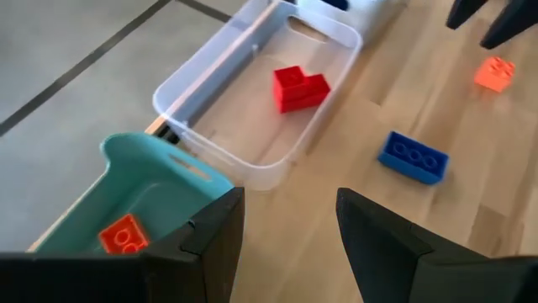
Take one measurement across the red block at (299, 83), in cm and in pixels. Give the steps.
True span: about 4.9 cm
Endpoints: (295, 66), (305, 108)
Span in pixels = sqrt((305 - 295)^2 + (108 - 66)^2) = 43 px
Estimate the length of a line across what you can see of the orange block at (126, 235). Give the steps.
True span: about 3.5 cm
Endpoints: (105, 249), (140, 227)
Span in pixels = sqrt((140 - 105)^2 + (249 - 227)^2) = 41 px
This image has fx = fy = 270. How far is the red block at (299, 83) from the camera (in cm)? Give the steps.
Distance = focal length * true span / span in pixels = 270 * 4.9 / 43 = 30.8 cm
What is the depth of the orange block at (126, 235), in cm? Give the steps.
Distance = focal length * true span / span in pixels = 270 * 3.5 / 41 = 23.0 cm
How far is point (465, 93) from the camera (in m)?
0.349
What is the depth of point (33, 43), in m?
1.614
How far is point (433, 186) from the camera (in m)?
0.291
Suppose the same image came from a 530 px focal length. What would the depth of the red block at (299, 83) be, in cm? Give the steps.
Distance = focal length * true span / span in pixels = 530 * 4.9 / 43 = 60.4 cm
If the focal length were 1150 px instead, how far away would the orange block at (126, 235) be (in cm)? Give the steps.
Distance = focal length * true span / span in pixels = 1150 * 3.5 / 41 = 98.2 cm
